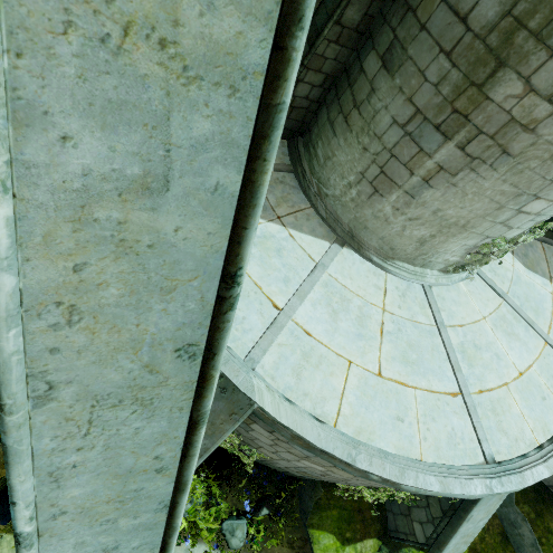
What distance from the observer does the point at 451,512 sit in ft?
23.4

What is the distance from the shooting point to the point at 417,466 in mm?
6163

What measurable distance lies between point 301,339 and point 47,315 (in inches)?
217

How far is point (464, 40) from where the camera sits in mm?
5169

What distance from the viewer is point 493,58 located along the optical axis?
5054mm

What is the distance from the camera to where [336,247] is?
25.5 ft

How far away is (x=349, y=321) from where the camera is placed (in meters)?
7.06

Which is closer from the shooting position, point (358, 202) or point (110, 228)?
point (110, 228)

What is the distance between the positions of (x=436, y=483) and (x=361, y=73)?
729 cm

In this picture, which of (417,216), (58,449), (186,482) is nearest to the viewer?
(58,449)

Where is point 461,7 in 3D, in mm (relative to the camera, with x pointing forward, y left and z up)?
(5077, -2555, 3734)

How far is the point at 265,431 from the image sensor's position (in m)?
6.21

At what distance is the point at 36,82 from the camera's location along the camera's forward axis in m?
0.83

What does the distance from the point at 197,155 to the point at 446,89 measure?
5891mm

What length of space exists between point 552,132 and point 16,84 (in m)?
6.58

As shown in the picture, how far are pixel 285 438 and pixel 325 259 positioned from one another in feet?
11.6

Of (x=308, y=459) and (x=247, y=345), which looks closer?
(x=247, y=345)

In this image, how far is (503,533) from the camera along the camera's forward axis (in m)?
8.50

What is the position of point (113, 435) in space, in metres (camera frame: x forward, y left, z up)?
(1.52, 0.71, -0.69)

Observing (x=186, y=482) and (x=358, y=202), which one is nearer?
(x=186, y=482)

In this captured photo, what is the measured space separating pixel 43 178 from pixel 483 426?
27.9 ft

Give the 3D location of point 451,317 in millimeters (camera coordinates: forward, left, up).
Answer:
(8343, -3958, -938)

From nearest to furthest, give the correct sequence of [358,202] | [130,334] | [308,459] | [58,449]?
[130,334] < [58,449] < [308,459] < [358,202]
